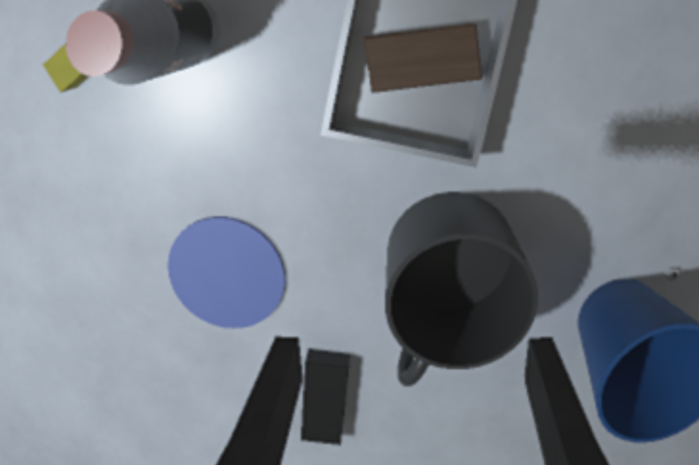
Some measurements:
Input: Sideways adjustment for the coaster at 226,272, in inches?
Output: left by 5.1 inches
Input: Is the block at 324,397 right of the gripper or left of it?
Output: left
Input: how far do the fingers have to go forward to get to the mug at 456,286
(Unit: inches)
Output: 8.9 inches
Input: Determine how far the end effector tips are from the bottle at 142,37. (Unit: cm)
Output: 19.9 centimeters
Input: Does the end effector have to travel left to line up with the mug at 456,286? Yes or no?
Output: no
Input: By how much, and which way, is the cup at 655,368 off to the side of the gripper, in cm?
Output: right by 17.4 centimeters
